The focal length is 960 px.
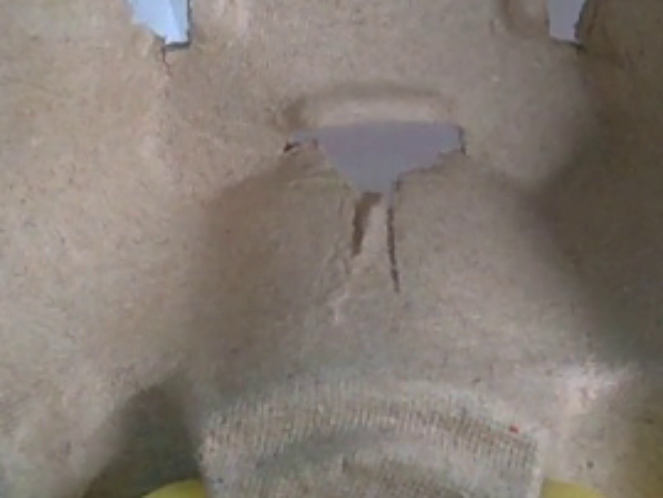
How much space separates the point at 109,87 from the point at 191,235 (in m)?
0.018

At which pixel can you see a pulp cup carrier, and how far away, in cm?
[363, 99], 10.9 cm

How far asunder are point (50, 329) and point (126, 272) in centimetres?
1.0

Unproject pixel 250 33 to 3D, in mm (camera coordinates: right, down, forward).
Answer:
(-9, -24, 106)

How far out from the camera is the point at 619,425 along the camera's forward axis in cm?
8.9

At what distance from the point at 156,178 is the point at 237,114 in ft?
0.040

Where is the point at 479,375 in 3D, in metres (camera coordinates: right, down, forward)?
(0.013, 0.011, 0.085)

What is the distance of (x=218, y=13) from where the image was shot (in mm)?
105

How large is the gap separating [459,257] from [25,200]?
43mm

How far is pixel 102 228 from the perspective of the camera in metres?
0.099

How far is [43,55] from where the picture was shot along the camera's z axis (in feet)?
0.298

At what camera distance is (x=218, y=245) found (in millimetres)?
105

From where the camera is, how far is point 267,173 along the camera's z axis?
112 millimetres

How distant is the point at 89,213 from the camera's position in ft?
0.323

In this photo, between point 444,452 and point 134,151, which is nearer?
point 444,452

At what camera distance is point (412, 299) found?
0.092 metres
